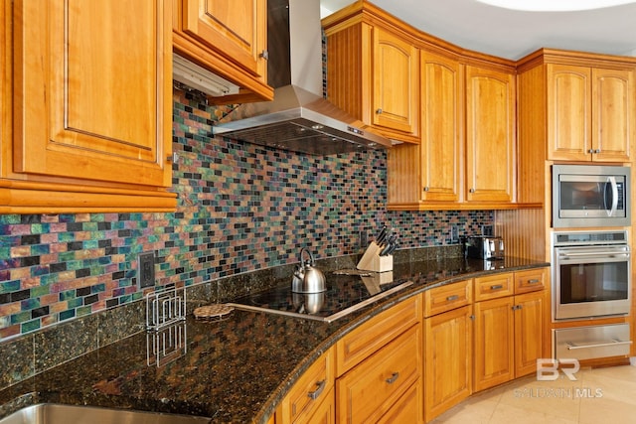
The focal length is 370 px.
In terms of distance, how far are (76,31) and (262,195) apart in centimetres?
131

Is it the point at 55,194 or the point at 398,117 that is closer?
the point at 55,194

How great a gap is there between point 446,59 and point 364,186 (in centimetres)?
112

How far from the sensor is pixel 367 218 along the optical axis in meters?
2.70

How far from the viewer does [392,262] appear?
249 centimetres

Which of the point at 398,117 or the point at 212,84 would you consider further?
the point at 398,117

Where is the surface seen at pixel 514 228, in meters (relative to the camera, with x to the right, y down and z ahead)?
(1.68, 0.14, 3.19)

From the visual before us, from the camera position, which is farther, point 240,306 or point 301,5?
point 301,5

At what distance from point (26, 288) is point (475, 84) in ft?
9.91

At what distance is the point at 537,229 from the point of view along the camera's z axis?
2.94 m

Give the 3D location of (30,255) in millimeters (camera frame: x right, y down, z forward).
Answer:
(-758, 115, 982)

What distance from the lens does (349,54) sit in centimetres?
232

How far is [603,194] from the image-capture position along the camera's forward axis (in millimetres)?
2906

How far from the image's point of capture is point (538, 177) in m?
2.91

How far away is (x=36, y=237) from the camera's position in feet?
3.27

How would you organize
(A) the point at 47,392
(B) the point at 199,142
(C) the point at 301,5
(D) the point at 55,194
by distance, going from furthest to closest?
(C) the point at 301,5 > (B) the point at 199,142 > (A) the point at 47,392 > (D) the point at 55,194

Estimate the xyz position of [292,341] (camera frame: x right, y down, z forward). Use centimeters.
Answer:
(-8, 41, 118)

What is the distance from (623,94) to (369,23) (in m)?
2.25

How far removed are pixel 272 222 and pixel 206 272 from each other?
0.51m

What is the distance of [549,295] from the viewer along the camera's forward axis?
2.82m

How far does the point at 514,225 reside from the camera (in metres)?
3.19

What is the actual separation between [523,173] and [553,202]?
1.07ft

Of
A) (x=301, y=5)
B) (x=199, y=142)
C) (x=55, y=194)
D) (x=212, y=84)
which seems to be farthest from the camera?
(x=301, y=5)
